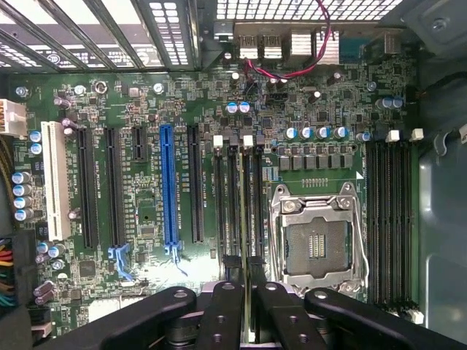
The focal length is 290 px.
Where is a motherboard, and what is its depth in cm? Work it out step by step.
Location: (171, 178)
Opposite edges: (27, 206), (366, 188)
Apparent size = √((366 - 27)² + (206 - 188)²) = 339 px
Real size ≈ 26.9 cm
Depth = focal length × real size / apparent size = 290 × 26.9 / 339 = 23.0 cm
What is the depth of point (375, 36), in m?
0.214
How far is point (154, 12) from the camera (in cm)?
13.5
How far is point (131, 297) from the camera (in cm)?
22.5
